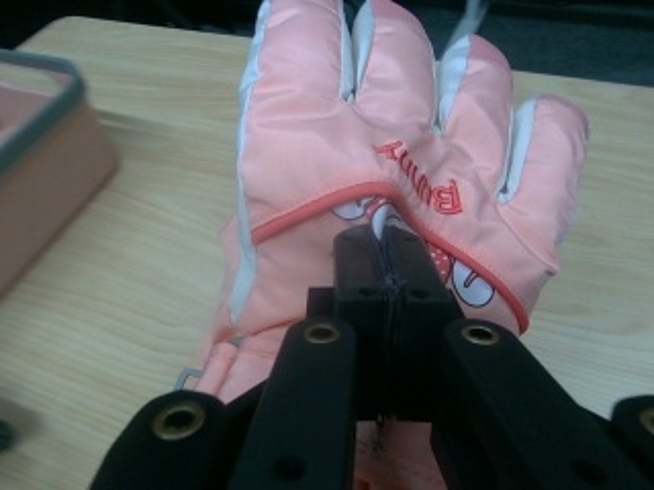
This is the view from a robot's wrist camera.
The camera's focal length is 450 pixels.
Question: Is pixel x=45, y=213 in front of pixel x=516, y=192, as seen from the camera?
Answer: No

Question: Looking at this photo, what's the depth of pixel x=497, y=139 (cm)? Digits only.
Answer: 13.6

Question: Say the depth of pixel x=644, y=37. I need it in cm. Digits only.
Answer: 145.5

